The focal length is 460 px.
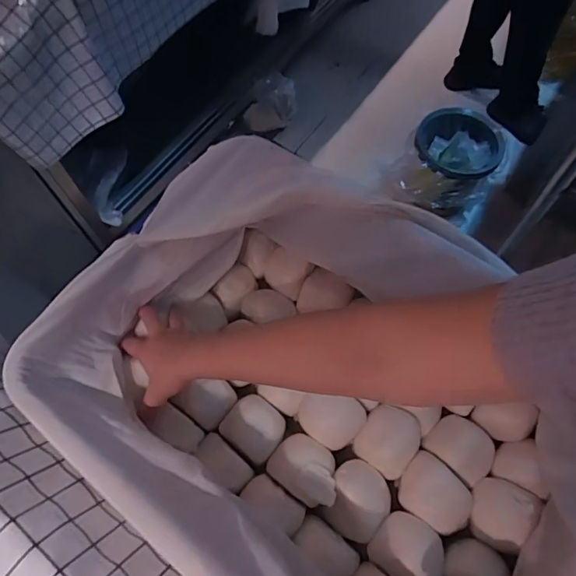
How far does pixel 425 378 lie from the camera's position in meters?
0.341

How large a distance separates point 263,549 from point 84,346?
0.987 feet

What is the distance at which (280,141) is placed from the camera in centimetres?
212.0

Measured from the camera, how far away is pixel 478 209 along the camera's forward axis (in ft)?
5.190

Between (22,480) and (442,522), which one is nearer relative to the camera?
(22,480)

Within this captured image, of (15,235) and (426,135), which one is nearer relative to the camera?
(15,235)

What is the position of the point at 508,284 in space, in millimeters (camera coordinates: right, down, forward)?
(143, -2, 295)

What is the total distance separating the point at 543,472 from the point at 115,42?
1.277 m

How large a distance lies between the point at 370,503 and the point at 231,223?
38.6 cm

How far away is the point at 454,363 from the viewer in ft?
1.086

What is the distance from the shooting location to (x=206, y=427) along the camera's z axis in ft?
2.060

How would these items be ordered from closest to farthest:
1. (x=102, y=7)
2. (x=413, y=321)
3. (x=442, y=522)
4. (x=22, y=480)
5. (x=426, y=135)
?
1. (x=413, y=321)
2. (x=22, y=480)
3. (x=442, y=522)
4. (x=102, y=7)
5. (x=426, y=135)

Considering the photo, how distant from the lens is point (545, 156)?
157.8 cm

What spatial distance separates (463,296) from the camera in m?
0.318

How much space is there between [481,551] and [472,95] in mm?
2076

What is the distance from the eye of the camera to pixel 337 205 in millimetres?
539

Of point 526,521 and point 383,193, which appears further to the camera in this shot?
point 383,193

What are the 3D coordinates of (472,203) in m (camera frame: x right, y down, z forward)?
(0.630, -0.289, 1.558)

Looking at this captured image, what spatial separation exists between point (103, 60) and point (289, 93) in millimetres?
863

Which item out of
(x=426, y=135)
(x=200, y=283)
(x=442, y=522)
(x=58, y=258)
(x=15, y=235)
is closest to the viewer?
(x=442, y=522)

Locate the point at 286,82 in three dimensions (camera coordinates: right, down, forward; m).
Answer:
(-0.008, -0.840, 1.856)

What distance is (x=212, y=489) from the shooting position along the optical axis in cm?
46.3

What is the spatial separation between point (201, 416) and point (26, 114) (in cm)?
85.1
